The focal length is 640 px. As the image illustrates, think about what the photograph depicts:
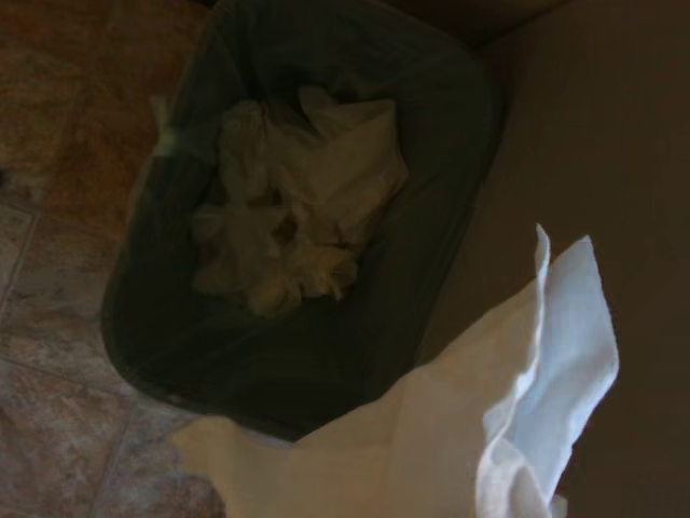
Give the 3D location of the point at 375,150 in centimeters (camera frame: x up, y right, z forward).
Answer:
(12.8, 2.5, 73.4)

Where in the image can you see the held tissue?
(508, 433)

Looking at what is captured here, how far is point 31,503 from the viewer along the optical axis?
95.0 centimetres

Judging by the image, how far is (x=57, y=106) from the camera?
0.881 meters

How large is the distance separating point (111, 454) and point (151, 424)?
0.071 m

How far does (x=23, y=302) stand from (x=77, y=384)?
13.9 cm

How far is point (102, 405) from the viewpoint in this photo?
952 mm

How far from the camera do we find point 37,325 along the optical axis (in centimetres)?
91.8

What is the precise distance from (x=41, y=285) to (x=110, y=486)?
0.316 metres

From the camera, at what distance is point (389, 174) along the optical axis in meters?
0.744

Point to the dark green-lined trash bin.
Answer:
(162, 324)

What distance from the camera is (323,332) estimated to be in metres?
0.775

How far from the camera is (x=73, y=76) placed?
0.880 metres

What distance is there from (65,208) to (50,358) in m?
0.216

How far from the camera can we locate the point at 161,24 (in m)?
0.890

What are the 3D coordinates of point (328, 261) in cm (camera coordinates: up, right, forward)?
(0.1, -3.1, 78.4)
